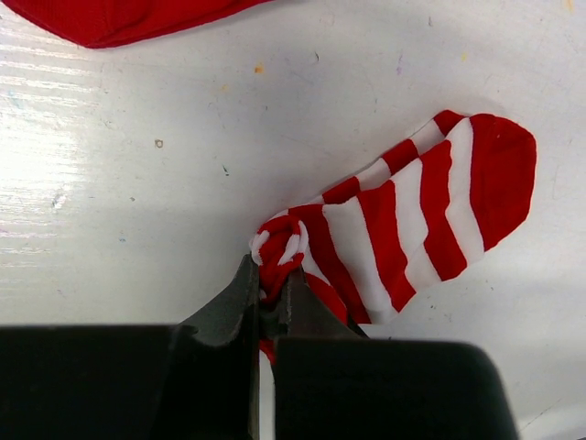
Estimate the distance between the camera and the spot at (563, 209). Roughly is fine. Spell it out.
Two hundred eighteen millimetres
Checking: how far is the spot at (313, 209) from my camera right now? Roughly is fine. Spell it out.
One hundred forty-eight millimetres
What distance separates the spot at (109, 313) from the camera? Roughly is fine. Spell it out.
One hundred forty-seven millimetres
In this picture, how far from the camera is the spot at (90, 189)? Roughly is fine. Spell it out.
One hundred twenty-four millimetres
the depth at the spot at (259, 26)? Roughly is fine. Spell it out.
One hundred twenty millimetres
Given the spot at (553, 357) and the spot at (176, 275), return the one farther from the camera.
The spot at (553, 357)
